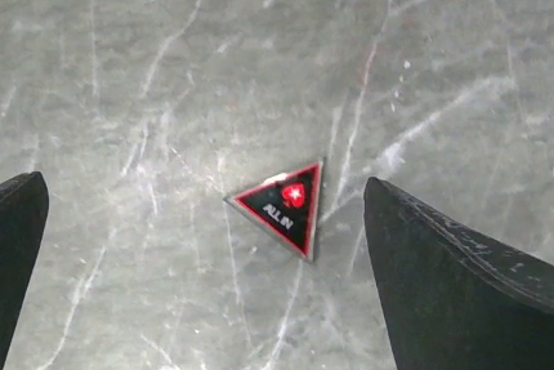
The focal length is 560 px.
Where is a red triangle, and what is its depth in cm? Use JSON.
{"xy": [281, 206], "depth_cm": 35.7}
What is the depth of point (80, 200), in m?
0.380
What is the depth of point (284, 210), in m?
0.356
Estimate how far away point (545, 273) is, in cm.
8.5
